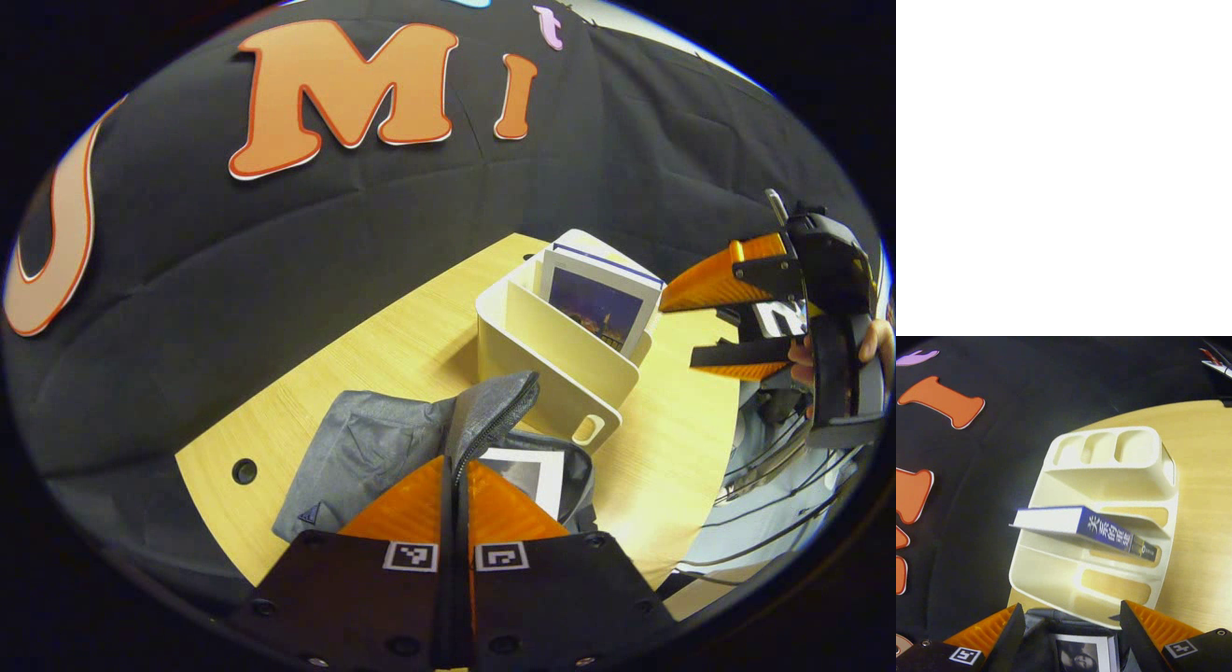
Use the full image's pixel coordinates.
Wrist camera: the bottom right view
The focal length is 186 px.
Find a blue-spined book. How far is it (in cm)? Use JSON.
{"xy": [1091, 528], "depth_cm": 19.5}
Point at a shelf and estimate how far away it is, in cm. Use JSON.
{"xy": [1097, 562], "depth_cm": 41.6}
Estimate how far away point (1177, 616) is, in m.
0.250
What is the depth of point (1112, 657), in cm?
26.8
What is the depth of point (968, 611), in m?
0.527
